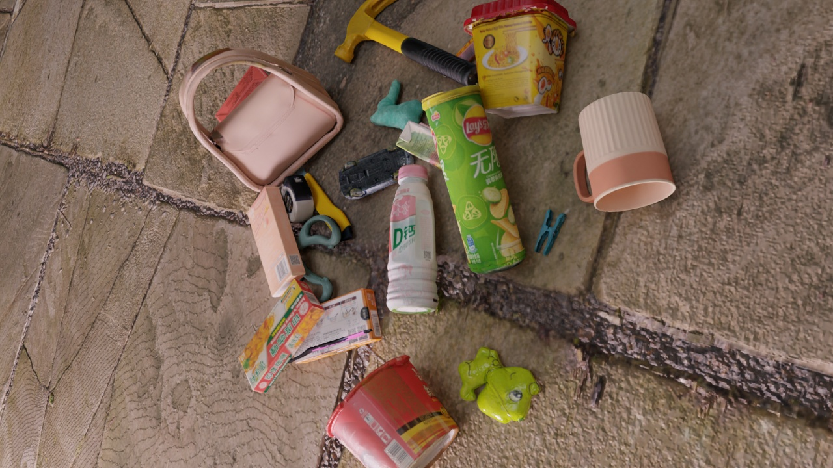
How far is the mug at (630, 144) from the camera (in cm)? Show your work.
Edge pixels: (622, 92), (622, 211)
Real size ≈ 13.2 cm
Size in the image = 211 - 92 = 119 px
Focal length ≈ 600 px
Distance from the camera = focal length × real size / size in the image = 600 × 13.2 / 119 = 66.6 cm
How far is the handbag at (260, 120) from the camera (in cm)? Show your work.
Edge pixels: (206, 54), (304, 164)
Real size ≈ 21.9 cm
Size in the image = √((304 - 206)² + (164 - 54)²) = 147 px
Distance from the camera = focal length × real size / size in the image = 600 × 21.9 / 147 = 89.4 cm
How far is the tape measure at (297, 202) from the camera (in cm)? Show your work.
Edge pixels: (290, 176), (305, 221)
Real size ≈ 7.6 cm
Size in the image = √((305 - 290)² + (221 - 176)²) = 47 px
Distance from the camera = focal length × real size / size in the image = 600 × 7.6 / 47 = 97.0 cm
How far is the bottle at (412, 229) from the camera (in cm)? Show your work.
Edge pixels: (405, 165), (413, 314)
Real size ≈ 19.9 cm
Size in the image = √((413 - 405)² + (314 - 165)²) = 149 px
Distance from the camera = focal length × real size / size in the image = 600 × 19.9 / 149 = 80.1 cm
